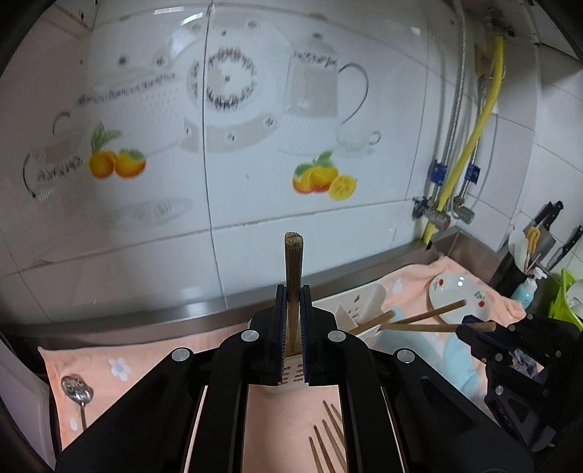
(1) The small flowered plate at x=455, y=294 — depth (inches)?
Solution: 17.7 in.
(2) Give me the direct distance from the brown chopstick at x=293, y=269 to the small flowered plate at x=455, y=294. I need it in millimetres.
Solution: 555 mm.
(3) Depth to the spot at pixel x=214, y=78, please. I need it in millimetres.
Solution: 163 mm.
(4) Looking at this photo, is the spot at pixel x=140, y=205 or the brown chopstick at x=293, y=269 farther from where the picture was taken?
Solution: The spot at pixel x=140, y=205.
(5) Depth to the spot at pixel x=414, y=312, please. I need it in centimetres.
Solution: 42.8 cm.
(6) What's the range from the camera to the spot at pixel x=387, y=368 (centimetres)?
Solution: 6.6 cm.
